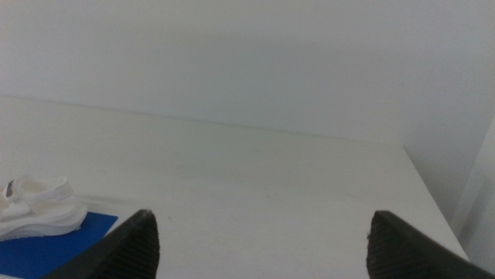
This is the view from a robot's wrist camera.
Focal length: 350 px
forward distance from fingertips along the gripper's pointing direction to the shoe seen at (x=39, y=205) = 22.2 centimetres
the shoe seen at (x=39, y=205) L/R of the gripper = left
